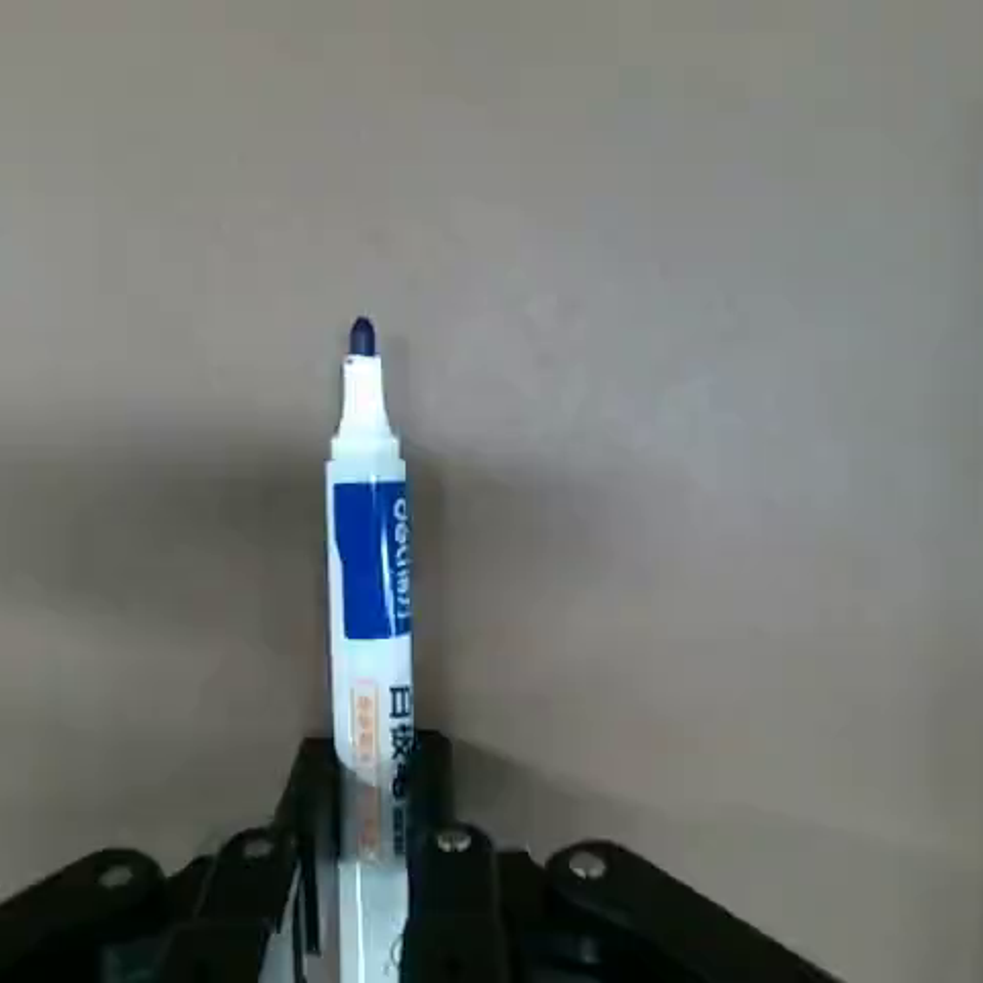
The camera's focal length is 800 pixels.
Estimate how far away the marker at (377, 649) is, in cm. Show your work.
True size ≈ 1.4 cm
Opposite edges: (331, 650), (411, 649)
Apparent size = √((411 - 331)² + (650 - 649)²) = 80 px
Depth = focal length · true size / apparent size = 800 · 1.4 / 80 = 14.0 cm
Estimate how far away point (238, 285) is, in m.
0.15
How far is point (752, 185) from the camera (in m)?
0.15
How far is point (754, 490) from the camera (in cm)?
15.1
